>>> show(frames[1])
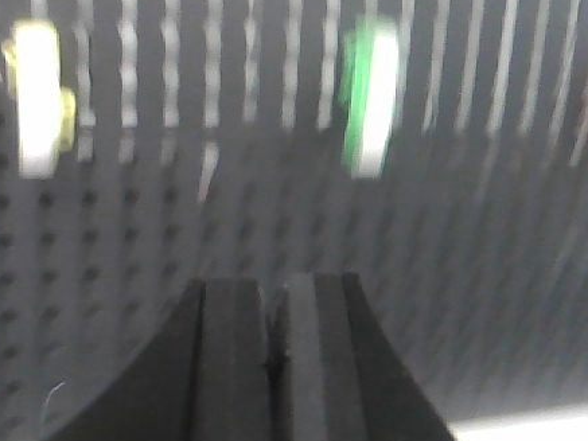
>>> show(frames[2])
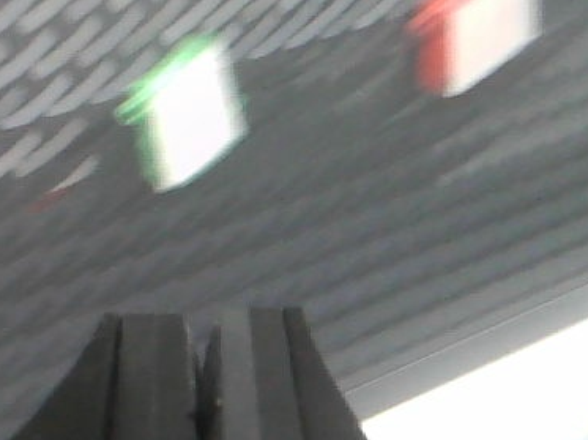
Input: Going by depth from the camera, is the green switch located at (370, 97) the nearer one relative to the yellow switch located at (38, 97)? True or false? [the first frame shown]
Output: False.
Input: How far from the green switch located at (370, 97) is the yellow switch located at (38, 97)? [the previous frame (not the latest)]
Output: 13.0 cm.
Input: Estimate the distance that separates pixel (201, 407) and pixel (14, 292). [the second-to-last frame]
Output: 22.4 cm.
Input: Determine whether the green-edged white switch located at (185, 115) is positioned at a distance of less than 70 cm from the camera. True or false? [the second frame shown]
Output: True.
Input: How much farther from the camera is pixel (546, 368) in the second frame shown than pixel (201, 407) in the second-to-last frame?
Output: 31.2 cm.
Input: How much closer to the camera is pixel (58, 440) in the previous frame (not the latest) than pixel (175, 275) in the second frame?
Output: 23.1 cm.
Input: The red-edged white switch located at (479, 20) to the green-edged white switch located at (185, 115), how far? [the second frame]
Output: 13.1 cm.
